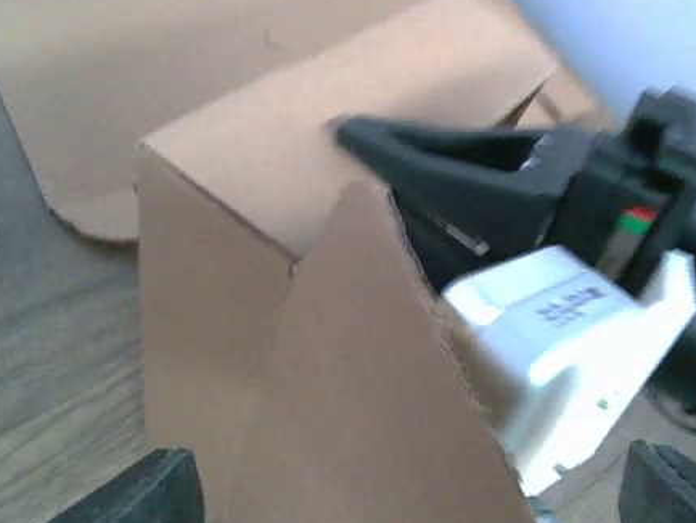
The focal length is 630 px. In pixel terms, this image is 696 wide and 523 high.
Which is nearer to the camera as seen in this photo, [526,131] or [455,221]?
[455,221]

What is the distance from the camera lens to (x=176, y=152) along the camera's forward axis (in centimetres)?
19.4

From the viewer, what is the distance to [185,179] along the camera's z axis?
18.9 cm

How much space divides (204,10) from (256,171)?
1.493 ft

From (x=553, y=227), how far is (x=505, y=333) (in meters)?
0.052

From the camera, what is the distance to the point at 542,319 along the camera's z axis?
0.121 meters

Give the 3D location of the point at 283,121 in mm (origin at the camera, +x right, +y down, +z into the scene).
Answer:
(-20, -45, 204)

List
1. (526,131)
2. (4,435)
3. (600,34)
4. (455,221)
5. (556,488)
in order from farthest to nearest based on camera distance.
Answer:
(600,34)
(556,488)
(4,435)
(526,131)
(455,221)

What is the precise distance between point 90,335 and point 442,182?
1.070ft

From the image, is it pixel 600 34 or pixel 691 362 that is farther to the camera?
pixel 600 34

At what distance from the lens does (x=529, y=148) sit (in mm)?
200

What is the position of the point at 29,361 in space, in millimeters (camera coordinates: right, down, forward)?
(-197, 62, 411)

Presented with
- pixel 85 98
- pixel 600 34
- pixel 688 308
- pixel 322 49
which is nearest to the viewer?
pixel 688 308

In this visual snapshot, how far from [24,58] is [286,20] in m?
0.229

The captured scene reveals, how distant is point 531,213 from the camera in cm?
15.9

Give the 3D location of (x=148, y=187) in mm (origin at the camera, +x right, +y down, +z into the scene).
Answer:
(-63, -24, 207)

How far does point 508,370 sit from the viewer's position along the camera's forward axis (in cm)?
11.2

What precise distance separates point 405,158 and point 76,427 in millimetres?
310

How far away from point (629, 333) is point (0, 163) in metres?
0.464

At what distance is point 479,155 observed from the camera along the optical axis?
204 millimetres

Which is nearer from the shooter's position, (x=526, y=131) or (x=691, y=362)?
(x=691, y=362)

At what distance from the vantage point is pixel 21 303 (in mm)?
426

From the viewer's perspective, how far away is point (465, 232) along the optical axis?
0.174 meters
